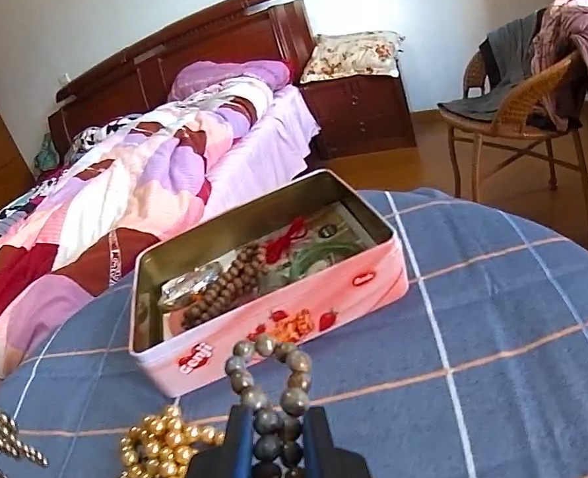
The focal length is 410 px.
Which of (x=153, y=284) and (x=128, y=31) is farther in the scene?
(x=128, y=31)

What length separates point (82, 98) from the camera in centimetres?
255.1

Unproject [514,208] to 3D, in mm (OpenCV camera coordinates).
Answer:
(819, -145, 1356)

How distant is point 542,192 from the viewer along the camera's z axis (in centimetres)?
139.0

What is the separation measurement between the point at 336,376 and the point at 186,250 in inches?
8.24

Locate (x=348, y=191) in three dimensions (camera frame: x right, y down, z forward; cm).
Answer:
(4.6, -4.1, 34.3)

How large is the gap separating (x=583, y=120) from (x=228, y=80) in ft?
5.12

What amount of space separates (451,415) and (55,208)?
1106 mm

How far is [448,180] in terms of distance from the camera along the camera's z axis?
5.574 ft

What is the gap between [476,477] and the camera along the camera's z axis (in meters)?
0.15

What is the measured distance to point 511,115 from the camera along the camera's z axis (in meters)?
0.94

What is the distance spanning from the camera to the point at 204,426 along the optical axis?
23.4cm

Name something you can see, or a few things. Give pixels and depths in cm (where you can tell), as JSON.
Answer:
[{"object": "dark stone bead bracelet", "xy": [274, 395]}, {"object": "wicker chair", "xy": [528, 111], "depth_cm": 91.2}]

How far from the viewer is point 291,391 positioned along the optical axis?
0.12m

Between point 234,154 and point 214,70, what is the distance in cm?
99.3

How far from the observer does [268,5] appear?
2.12m

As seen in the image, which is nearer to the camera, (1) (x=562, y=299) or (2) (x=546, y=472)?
(2) (x=546, y=472)
